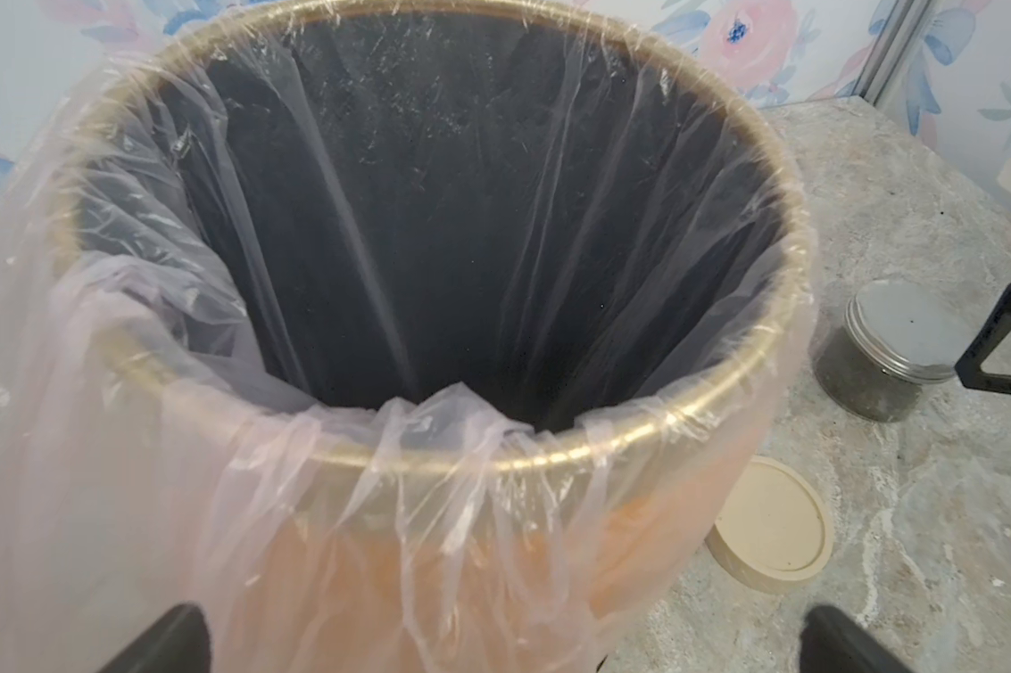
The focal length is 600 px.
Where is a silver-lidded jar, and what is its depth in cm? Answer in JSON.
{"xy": [895, 348], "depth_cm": 41.9}
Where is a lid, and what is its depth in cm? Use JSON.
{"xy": [770, 540], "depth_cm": 37.5}
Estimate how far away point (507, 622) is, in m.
0.12
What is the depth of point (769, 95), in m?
0.81
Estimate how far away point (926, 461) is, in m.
0.43
